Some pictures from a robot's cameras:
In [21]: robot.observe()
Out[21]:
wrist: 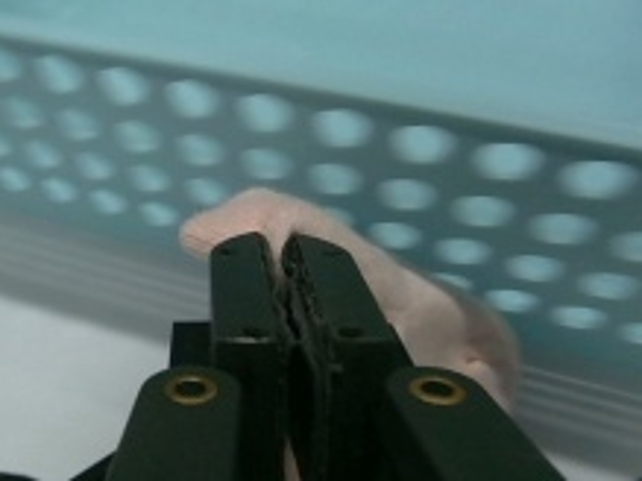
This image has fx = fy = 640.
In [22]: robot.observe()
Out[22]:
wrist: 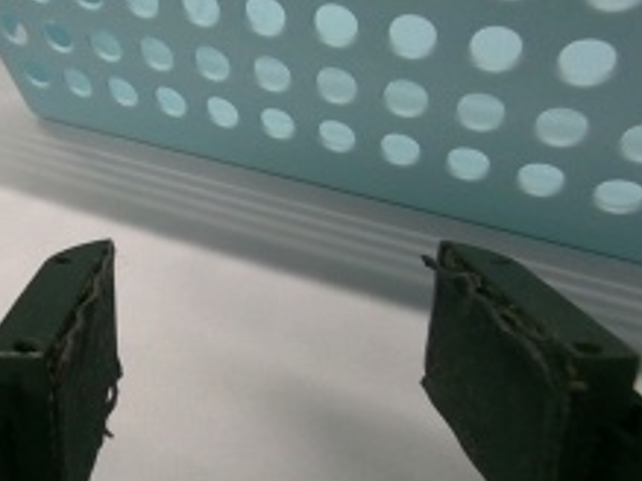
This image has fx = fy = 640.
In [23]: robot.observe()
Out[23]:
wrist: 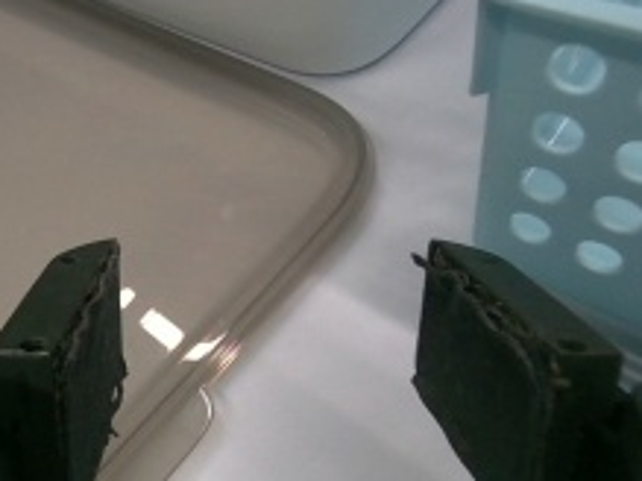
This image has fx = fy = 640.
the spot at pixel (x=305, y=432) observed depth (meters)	0.150
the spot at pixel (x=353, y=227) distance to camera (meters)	0.185
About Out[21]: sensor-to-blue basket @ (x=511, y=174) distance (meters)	0.122
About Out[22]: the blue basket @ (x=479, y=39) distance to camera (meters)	0.121
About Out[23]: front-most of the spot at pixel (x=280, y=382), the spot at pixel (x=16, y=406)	spot at pixel (x=16, y=406)
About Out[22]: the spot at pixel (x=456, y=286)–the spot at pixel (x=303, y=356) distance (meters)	0.060
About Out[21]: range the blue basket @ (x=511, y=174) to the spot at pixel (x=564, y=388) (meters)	0.075
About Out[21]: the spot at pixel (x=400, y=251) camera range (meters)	0.145
